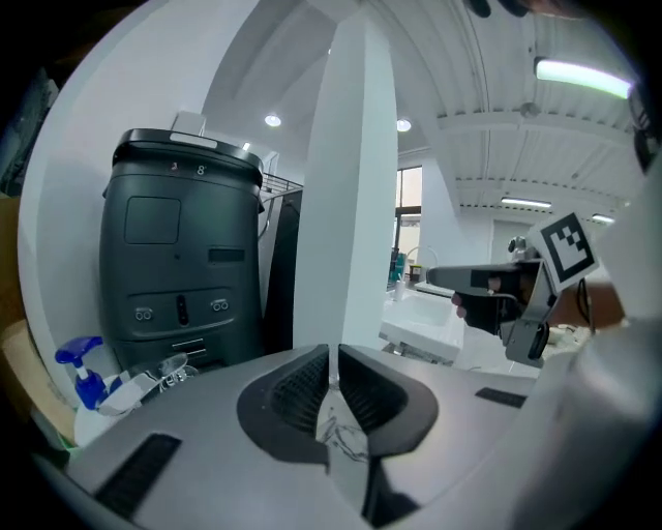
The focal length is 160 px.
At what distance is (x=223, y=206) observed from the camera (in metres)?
0.404

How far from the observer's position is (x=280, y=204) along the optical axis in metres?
0.788

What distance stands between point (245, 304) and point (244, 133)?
6.148 meters

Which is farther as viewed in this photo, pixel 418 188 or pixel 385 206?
pixel 418 188

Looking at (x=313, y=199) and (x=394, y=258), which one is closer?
(x=313, y=199)

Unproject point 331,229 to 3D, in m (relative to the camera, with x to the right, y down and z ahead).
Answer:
(-0.003, -0.095, 0.393)

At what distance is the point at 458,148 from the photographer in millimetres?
1669

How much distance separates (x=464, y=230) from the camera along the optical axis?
3.838 m

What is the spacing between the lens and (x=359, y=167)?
12.74 inches

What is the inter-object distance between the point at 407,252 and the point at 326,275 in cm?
554.7

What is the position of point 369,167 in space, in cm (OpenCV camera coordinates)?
(9.2, -24.8, 34.6)

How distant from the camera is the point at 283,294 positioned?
0.774 m

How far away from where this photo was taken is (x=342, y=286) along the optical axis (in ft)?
1.197

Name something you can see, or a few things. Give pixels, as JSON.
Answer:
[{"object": "dark grey machine", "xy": [182, 270]}, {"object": "spray bottle", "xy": [83, 374]}]

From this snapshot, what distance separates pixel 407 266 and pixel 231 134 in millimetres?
7540

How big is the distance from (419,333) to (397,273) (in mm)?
4254

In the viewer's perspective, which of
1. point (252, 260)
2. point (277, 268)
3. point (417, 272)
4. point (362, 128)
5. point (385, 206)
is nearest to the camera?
point (362, 128)

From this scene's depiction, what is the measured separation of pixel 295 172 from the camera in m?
5.618
